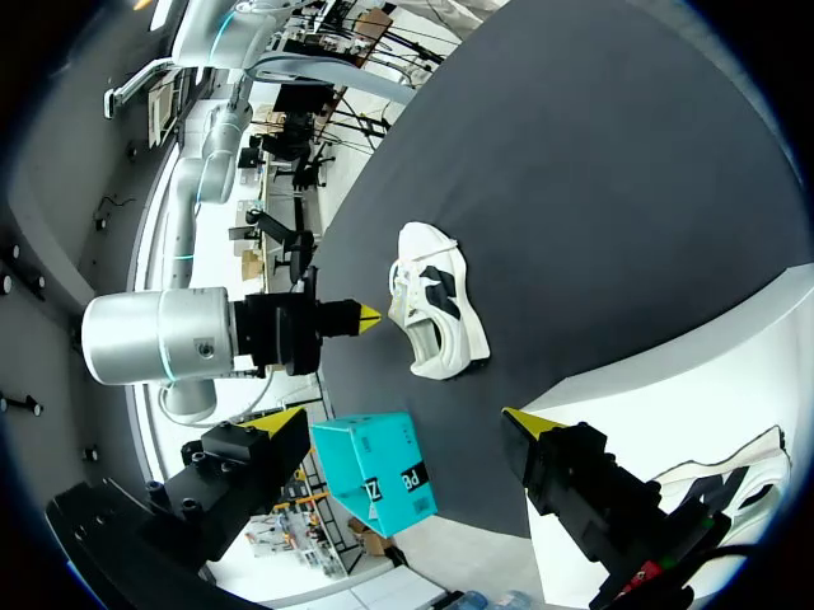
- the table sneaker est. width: 132mm
